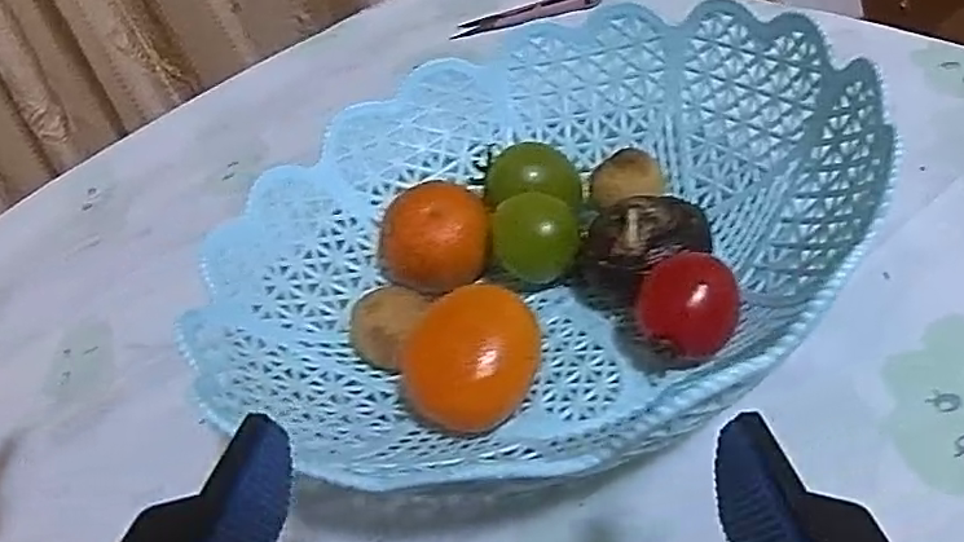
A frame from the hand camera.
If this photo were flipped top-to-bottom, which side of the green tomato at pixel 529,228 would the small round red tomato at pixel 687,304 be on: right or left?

Right.

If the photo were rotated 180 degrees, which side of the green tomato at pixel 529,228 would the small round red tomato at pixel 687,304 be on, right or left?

Left.

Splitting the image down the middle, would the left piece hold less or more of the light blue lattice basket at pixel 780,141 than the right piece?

Less.

